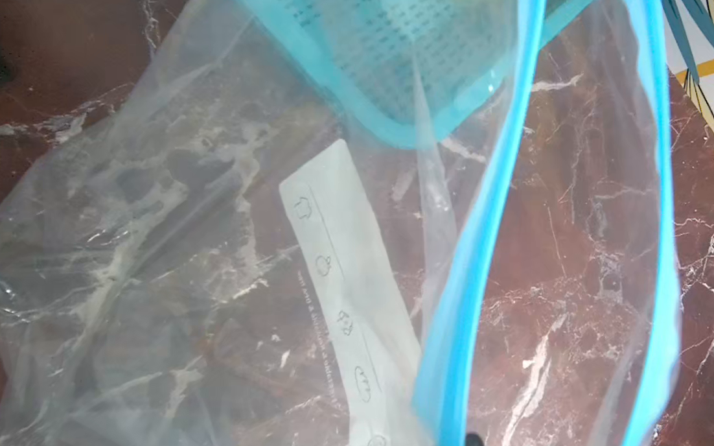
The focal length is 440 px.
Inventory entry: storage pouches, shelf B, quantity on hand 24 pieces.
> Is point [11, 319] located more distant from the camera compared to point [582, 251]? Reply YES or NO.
NO.
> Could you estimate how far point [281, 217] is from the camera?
Roughly 32.8 cm.
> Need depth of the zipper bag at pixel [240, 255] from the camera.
Roughly 32.0 cm.
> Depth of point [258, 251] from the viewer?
Roughly 32.1 cm.
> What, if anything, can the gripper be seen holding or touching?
No gripper can be clearly seen holding or touching anything.
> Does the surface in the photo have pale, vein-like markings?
Yes, the surface has pale veins running across it.
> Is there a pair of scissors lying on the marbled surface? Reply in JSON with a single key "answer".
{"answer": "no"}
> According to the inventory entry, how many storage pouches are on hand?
24 pieces
